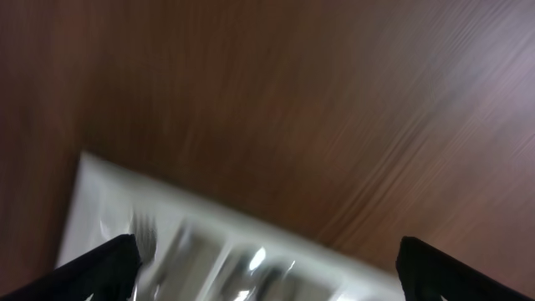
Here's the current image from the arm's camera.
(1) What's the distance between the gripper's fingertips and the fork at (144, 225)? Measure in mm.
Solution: 216 millimetres from the fingertips.
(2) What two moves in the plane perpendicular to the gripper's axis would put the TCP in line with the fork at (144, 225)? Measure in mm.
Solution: It's 122 millimetres left and 110 millimetres down in the gripper's frame.
